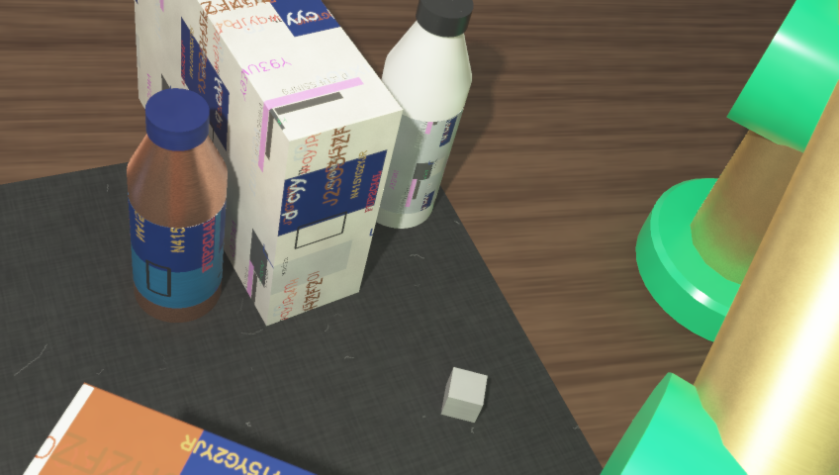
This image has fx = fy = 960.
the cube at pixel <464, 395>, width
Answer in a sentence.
The cube at pixel <464, 395> has a width of 0.022 meters.
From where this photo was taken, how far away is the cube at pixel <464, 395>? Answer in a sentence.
Seen from the camera, the cube at pixel <464, 395> lies at a depth of 0.542 meters.
